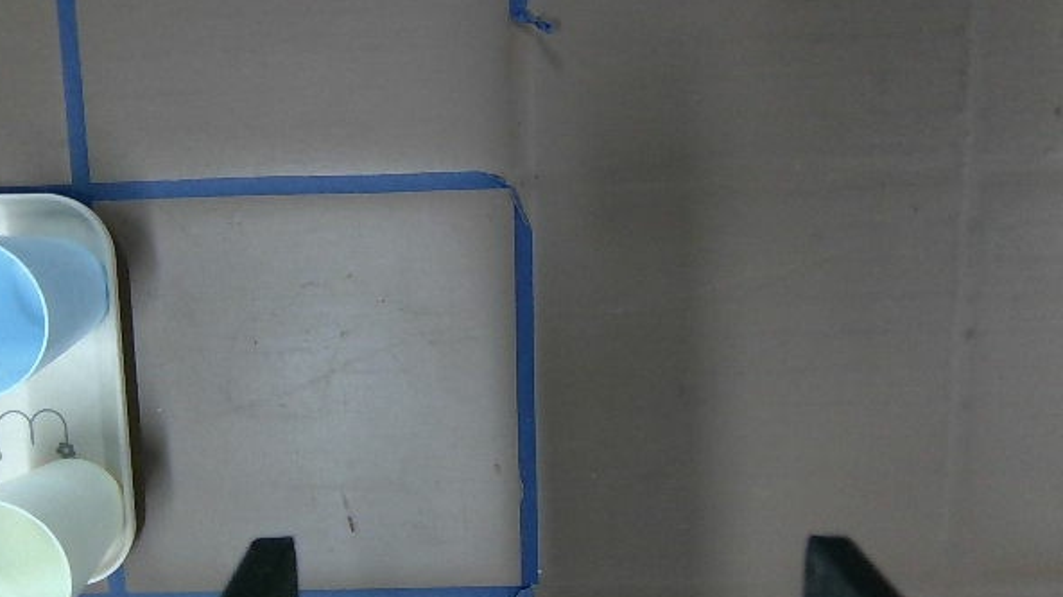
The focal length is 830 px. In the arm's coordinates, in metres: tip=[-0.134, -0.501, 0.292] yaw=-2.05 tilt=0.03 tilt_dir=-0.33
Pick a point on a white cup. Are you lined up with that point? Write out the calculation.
White cup: at (6, 560)
Where the gripper would land: (523, 312)
Error right in the picture: about -0.285 m
Error up in the picture: about -0.127 m
Picture right, in the arm's axes = (cos(yaw), sin(yaw)) = (cos(-2.05), sin(-2.05)) = (-0.461, -0.887)
Picture up, in the arm's axes = (-sin(yaw), cos(yaw)) = (0.887, -0.461)
Move = error right * picture right + error up * picture up = -0.285 * (-0.461, -0.887) + (-0.127) * (0.887, -0.461) = (0.019, 0.311) m
Target = tip + move = (-0.134, -0.501) + (0.019, 0.311) = (-0.115, -0.190) m
Distance to move = sqrt(0.019^2 + 0.311^2) = 0.312 m
Lined up (within 0.02 m)? 0.312 >= 0.02, so no
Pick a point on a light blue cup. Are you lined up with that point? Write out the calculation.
Light blue cup: at (6, 303)
Where the gripper would land: (523, 312)
Error right in the picture: about -0.282 m
Error up in the picture: about 0.012 m
Picture right, in the arm's axes = (cos(yaw), sin(yaw)) = (cos(-2.05), sin(-2.05)) = (-0.461, -0.887)
Picture up, in the arm's axes = (-sin(yaw), cos(yaw)) = (0.887, -0.461)
Move = error right * picture right + error up * picture up = -0.282 * (-0.461, -0.887) + 0.012 * (0.887, -0.461) = (0.141, 0.245) m
Target = tip + move = (-0.134, -0.501) + (0.141, 0.245) = (0.007, -0.256) m
Distance to move = sqrt(0.141^2 + 0.245^2) = 0.283 m
Lined up (within 0.02 m)? 0.283 >= 0.02, so no
